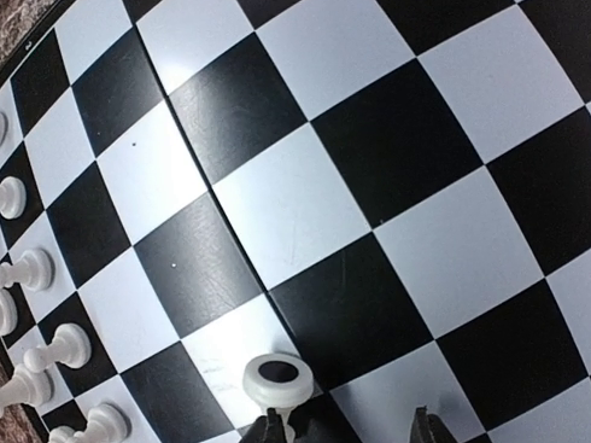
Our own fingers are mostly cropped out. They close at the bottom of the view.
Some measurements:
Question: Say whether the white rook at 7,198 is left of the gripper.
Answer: Yes

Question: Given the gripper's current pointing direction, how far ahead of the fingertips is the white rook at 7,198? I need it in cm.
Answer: 4.6cm

